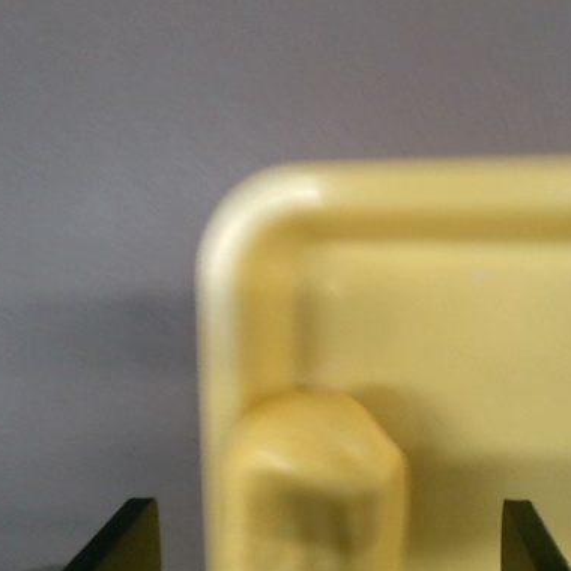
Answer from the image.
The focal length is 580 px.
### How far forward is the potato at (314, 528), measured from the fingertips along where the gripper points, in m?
I'd say 0.025m.

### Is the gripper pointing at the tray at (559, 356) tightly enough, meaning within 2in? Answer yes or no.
no

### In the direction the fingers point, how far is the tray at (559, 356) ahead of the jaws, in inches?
Approx. 1.9in.

